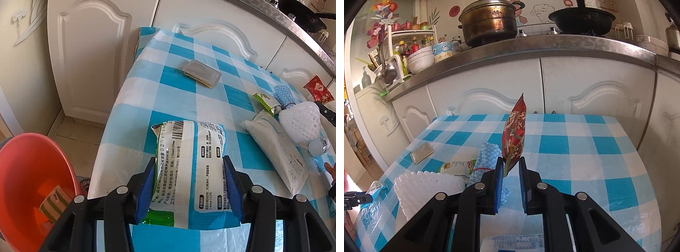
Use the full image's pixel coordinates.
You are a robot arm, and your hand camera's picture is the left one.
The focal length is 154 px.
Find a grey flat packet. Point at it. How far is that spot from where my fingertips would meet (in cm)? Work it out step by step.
Where the fingertips would meet: pixel (189, 161), depth ≈ 13.1 cm
Grey flat packet: pixel (201, 73), depth ≈ 26.0 cm
Ahead = object depth - fingertip depth = 26.0 - 13.1 = 12.9 cm
Right of the fingertips ≈ 2.1 cm
Down from the fingertips ≈ -11.9 cm
Distance = √(ahead² + right² + down²) = √(12.9² + 2.1² + (-11.9)²) = 17.7 cm
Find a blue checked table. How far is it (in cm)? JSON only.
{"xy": [167, 88], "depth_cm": 21.4}
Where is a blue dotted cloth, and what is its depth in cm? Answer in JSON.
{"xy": [283, 94], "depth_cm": 29.9}
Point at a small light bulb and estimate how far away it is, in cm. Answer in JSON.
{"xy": [317, 145], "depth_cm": 23.8}
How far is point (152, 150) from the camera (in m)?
0.145
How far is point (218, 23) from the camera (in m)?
0.375
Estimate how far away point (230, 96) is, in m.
0.261
